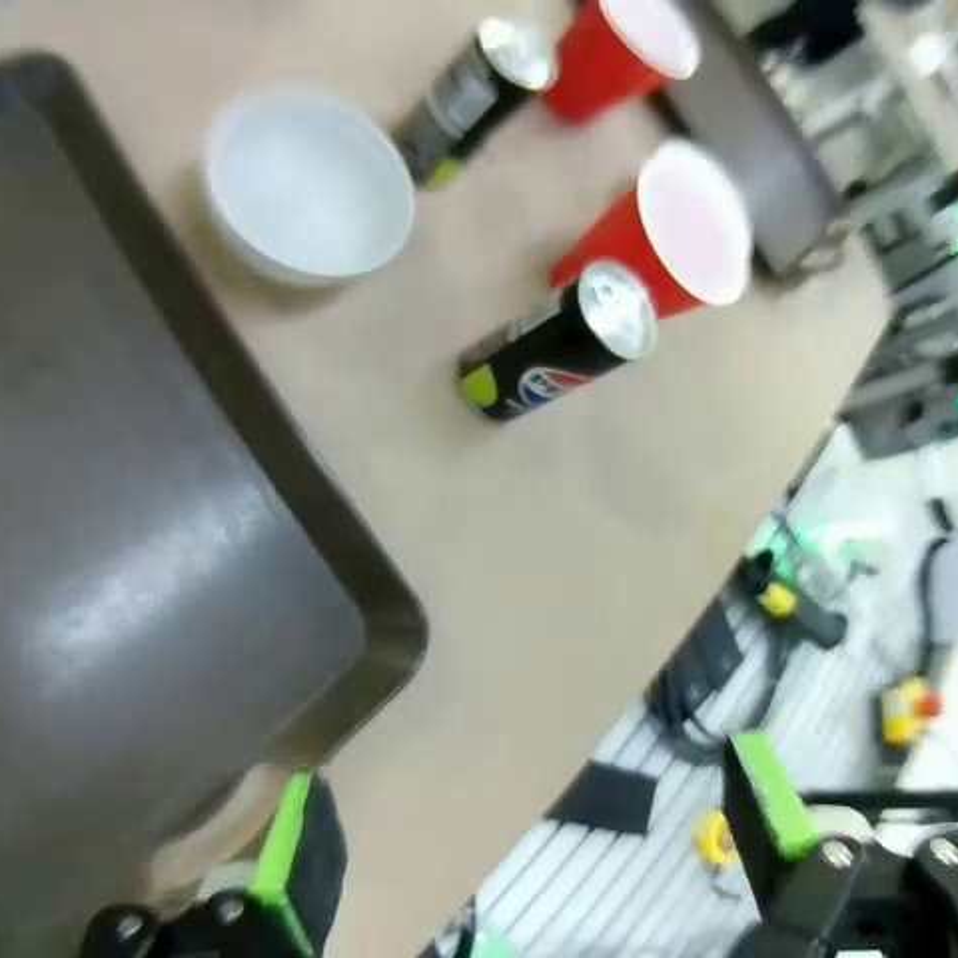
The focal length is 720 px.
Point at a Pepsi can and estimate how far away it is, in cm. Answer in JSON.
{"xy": [599, 324], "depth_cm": 33.5}
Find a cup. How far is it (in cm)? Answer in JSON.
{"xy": [679, 228], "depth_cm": 40.8}
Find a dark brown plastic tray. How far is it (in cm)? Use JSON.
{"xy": [124, 587], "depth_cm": 28.8}
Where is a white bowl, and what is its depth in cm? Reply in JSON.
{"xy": [310, 190], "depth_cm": 38.3}
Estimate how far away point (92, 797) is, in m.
0.258
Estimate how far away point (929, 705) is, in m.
0.884
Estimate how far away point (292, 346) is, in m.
0.364
